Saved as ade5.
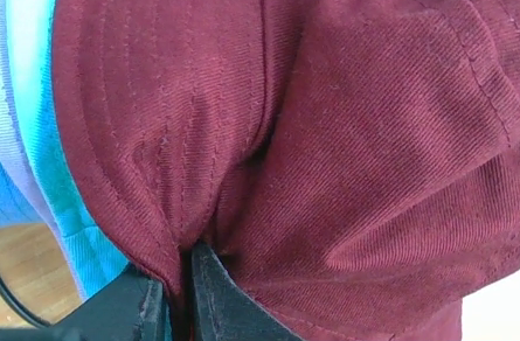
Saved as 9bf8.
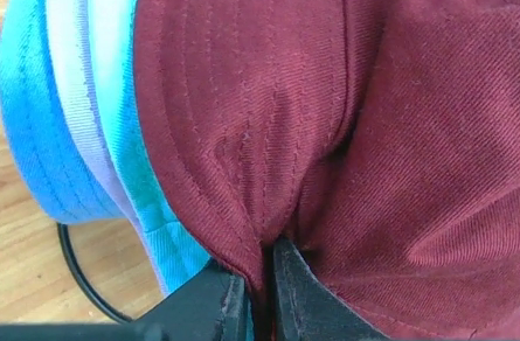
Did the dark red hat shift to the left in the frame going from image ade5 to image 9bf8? no
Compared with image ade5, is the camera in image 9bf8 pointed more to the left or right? left
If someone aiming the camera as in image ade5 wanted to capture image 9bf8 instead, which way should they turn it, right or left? left
